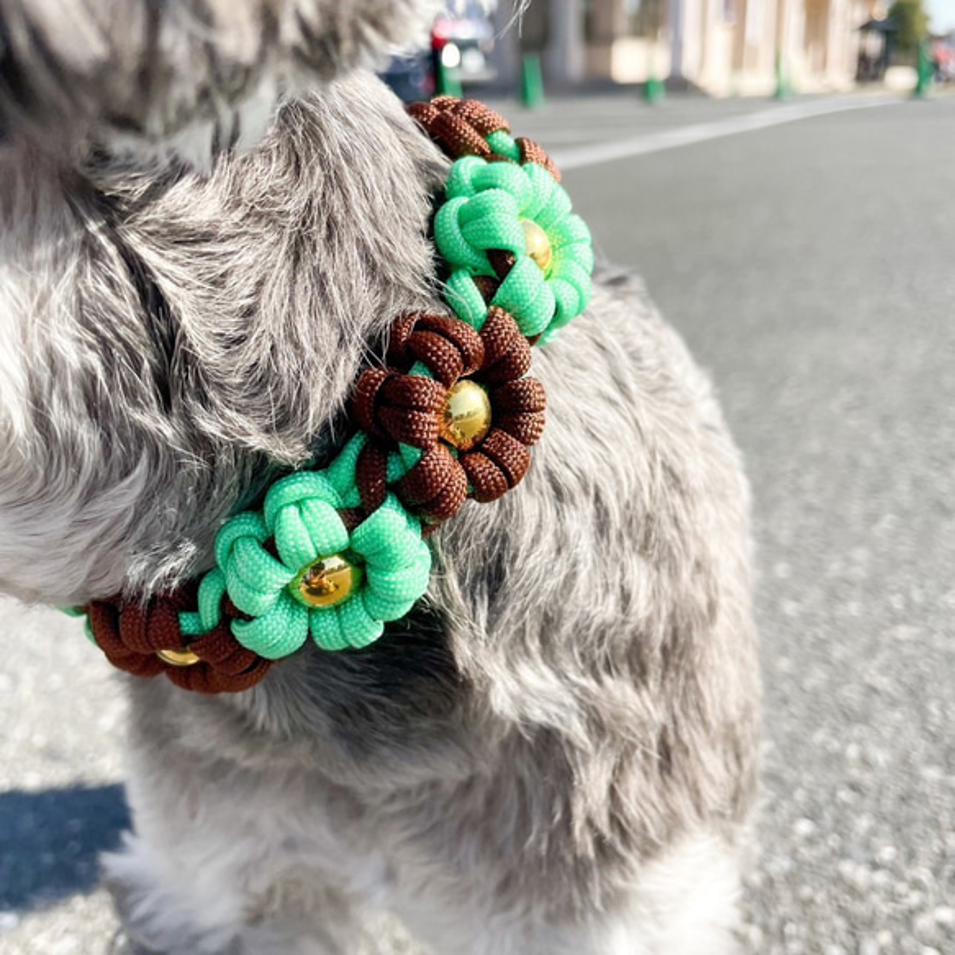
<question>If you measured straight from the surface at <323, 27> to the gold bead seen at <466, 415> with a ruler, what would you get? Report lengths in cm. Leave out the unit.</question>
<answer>9.0</answer>
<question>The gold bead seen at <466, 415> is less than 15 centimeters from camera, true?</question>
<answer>No.</answer>
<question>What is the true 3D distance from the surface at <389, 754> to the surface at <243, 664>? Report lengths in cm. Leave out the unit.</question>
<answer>4.4</answer>
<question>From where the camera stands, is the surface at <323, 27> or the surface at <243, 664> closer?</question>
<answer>surface at <323, 27></answer>
